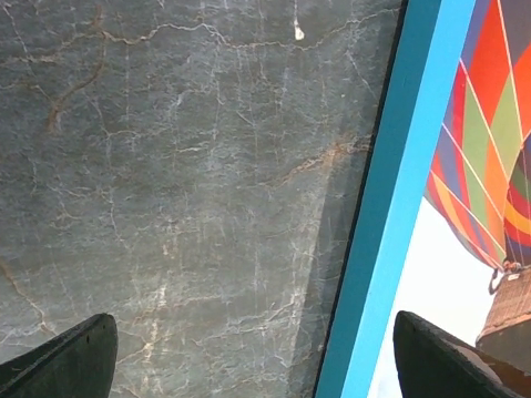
The side-to-side move that centers the gripper on the blue bar located at column 436, row 23 is 0.078m right.
The remaining forward travel before the fingers are even with the blue bar located at column 436, row 23 is 0.127m.
